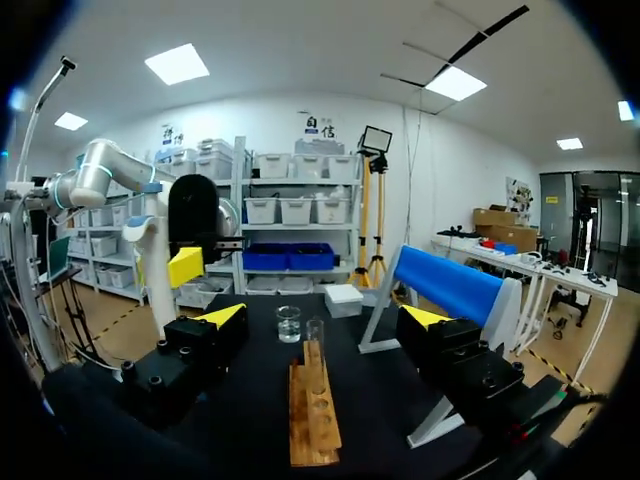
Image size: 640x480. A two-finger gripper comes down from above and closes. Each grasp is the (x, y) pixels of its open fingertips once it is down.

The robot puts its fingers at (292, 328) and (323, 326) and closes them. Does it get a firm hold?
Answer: No

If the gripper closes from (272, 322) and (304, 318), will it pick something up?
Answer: Yes

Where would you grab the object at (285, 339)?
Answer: [[273, 321], [304, 320]]

